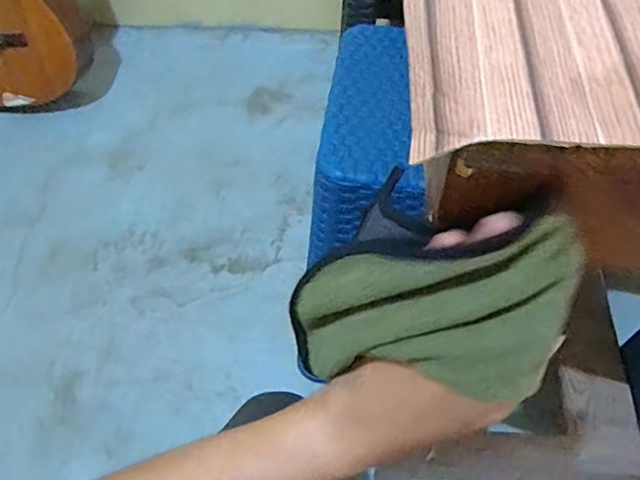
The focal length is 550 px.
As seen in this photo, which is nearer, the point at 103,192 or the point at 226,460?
the point at 226,460

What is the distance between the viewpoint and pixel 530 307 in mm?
275

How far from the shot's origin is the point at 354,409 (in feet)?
1.084

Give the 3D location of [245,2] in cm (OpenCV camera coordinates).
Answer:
(-20.3, -65.4, 153.2)

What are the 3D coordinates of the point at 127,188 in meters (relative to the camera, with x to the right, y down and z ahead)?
(-0.397, -0.107, 1.170)

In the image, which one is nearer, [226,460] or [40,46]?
[226,460]

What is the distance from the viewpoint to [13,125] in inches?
49.86

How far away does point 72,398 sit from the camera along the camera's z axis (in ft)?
3.045

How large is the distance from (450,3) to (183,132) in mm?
1100

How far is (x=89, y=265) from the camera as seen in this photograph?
1056 mm

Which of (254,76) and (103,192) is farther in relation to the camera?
(254,76)

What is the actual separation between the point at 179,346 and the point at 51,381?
205 mm

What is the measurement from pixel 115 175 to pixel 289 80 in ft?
1.613

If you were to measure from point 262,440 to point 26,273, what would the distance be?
0.859 metres

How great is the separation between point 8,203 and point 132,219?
0.254m

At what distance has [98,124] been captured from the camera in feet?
4.256

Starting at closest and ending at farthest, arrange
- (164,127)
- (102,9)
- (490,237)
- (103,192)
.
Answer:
(490,237)
(103,192)
(164,127)
(102,9)

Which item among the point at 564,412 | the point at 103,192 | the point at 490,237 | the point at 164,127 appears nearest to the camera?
the point at 490,237

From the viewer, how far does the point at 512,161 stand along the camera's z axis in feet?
0.711

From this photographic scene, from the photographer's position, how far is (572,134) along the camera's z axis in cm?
20.7

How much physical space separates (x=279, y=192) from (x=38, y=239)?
469mm

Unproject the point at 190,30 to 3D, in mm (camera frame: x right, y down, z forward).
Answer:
(-356, -576, 1544)

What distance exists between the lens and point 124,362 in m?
0.964
